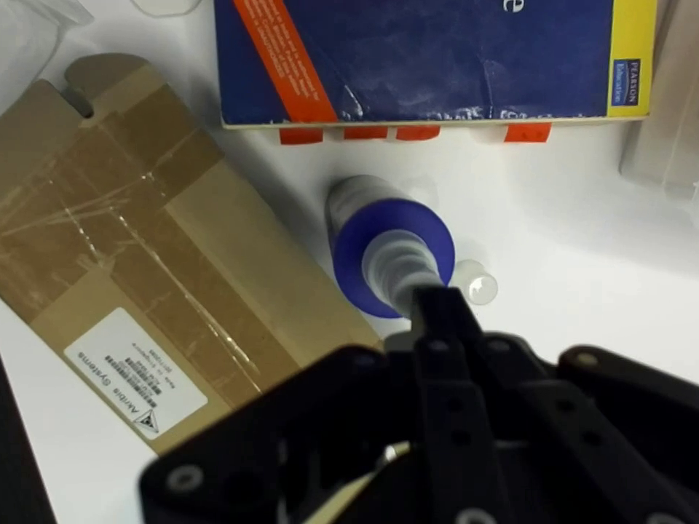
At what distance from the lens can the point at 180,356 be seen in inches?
12.20

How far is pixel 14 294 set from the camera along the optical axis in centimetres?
30.0

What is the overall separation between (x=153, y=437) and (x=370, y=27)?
0.274 metres

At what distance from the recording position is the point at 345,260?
22.7cm

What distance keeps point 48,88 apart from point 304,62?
0.134 metres

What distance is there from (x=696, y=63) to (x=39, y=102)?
0.350 meters

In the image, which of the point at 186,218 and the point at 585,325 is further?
the point at 585,325

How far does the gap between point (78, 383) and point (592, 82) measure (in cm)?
38.2

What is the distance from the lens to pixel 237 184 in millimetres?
294

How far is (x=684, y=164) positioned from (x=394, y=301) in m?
0.196

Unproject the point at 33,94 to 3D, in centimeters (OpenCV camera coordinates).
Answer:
(-16.7, -8.8, 27.9)

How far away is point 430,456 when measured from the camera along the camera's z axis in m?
0.083

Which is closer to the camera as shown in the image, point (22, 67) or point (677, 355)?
point (22, 67)

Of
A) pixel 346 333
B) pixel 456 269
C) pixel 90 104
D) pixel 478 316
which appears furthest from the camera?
pixel 478 316

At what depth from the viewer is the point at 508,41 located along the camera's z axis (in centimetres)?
29.7

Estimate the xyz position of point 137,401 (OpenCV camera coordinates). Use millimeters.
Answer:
(-129, 85, 321)

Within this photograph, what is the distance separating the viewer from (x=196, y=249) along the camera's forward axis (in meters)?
0.292

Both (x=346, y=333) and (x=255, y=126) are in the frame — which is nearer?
(x=255, y=126)

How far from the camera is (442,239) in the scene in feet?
0.746

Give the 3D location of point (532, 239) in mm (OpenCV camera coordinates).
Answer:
(126, -15, 370)

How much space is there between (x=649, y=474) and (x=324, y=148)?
288 mm

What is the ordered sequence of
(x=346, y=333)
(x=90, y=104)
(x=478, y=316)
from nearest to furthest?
(x=90, y=104)
(x=346, y=333)
(x=478, y=316)

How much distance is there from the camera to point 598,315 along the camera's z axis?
15.26 inches
